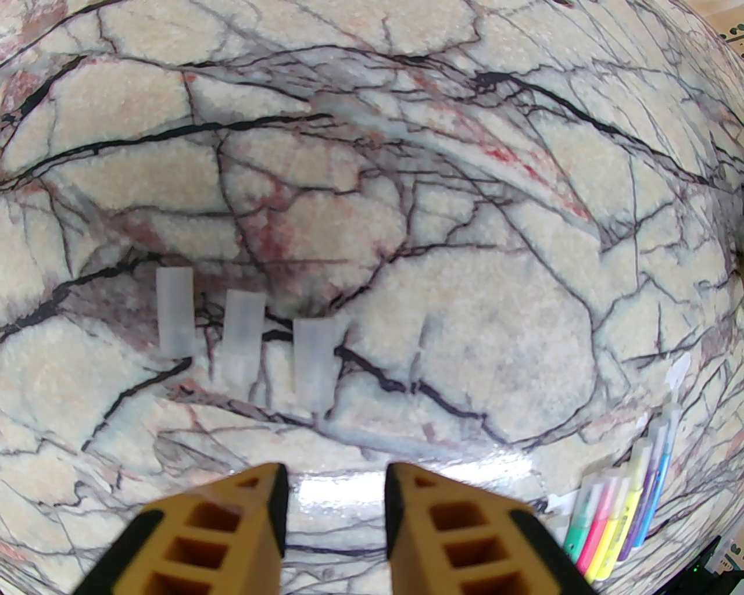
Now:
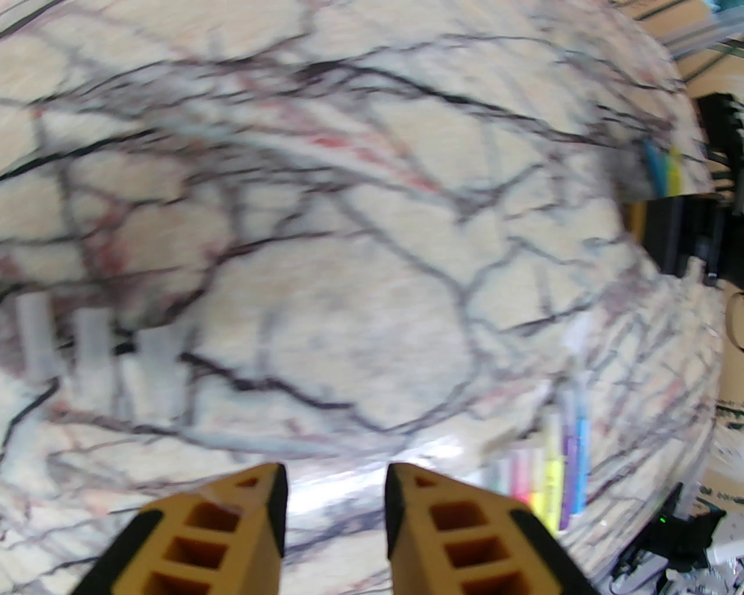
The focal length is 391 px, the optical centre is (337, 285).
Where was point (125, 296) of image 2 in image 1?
[283, 282]
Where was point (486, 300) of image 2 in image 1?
[614, 330]
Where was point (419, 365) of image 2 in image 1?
[551, 385]
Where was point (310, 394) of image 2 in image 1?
[453, 401]
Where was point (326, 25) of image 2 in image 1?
[495, 34]
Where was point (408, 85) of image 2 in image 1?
[568, 108]
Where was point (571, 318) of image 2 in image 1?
[676, 357]
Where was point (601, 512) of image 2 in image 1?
[653, 550]
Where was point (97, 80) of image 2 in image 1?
[260, 53]
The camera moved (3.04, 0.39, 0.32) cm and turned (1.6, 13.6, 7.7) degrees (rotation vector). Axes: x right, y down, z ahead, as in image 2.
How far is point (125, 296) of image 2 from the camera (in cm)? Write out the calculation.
Match in image 1: (283, 282)
Lens distortion: too large to triangulate
Estimated depth ≈ 14.2 cm
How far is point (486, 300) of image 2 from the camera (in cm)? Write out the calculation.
Match in image 1: (614, 330)
Lens distortion: too large to triangulate
Estimated depth ≈ 19.5 cm
